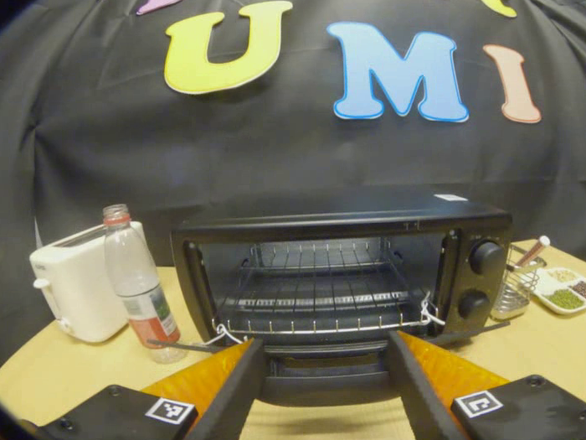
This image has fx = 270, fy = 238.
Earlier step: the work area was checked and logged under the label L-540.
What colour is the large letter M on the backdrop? Light blue
Estimate the distance between the camera and the point at <297, 210>. Answer in mm. No need to be exact. Digits only. 277
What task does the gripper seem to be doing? It seems to be working at the front of a toaster oven, perhaps to use its door or rack.
Estimate the camera's range to the oven at pixel <337, 271>. Answer in mm. No need to be exact. Digits only. 456
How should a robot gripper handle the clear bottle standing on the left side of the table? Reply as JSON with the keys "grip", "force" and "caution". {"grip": "close the fingers around the sides of the body", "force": "gentle, so the thin wall is not crushed", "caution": "keep it upright because the top looks open"}
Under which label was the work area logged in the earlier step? L-540
